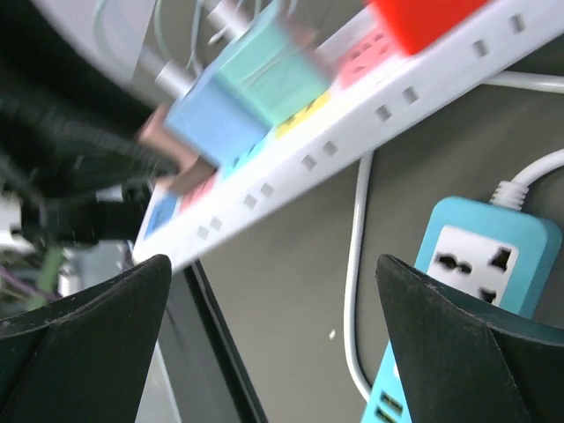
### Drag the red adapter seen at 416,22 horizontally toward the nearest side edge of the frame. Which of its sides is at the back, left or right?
left

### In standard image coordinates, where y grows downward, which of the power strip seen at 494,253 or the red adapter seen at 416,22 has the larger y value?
the power strip

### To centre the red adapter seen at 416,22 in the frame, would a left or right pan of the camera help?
right

